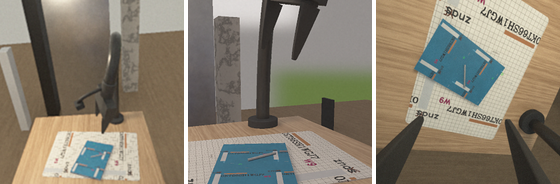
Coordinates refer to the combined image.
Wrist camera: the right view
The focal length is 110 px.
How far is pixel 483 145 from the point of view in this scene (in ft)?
1.323

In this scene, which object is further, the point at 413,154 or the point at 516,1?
the point at 413,154

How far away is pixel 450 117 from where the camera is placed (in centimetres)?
35.0

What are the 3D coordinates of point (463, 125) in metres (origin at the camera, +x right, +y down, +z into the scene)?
(-0.015, 0.109, 0.365)

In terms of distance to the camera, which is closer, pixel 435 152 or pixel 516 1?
pixel 516 1

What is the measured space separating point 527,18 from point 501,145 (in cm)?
41.5

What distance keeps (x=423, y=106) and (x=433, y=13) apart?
0.767 ft

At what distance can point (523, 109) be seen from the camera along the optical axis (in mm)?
386

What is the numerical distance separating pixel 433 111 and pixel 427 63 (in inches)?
5.36

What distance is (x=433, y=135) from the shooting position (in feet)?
1.184

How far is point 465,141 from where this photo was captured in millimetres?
386

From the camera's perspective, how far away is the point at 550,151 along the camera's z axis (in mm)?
1691

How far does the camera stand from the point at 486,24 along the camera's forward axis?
11.37 inches

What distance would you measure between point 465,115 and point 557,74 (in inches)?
13.21

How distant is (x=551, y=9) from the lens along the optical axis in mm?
303

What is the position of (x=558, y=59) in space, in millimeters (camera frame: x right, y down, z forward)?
(290, -105, 350)

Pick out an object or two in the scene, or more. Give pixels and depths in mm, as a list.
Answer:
- book (452, 60): 293 mm
